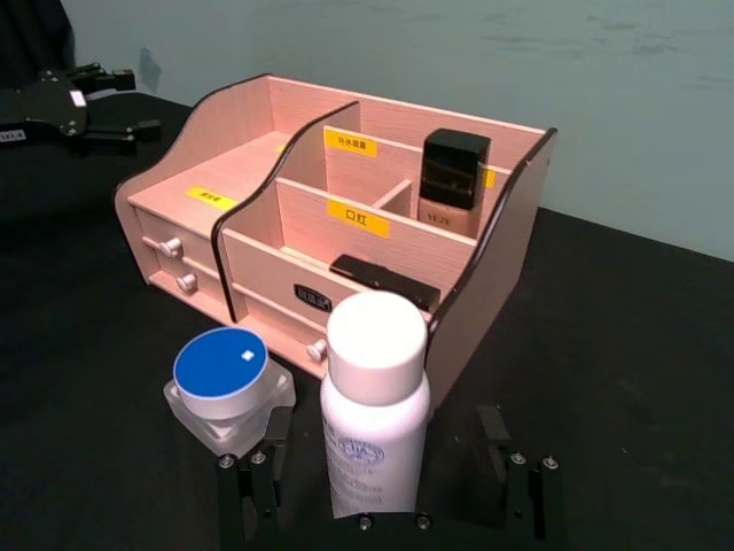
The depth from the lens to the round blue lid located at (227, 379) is 24.8 cm.
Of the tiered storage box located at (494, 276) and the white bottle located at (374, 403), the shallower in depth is the white bottle.
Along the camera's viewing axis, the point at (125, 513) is 24.8 cm out.
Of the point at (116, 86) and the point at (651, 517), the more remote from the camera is the point at (116, 86).
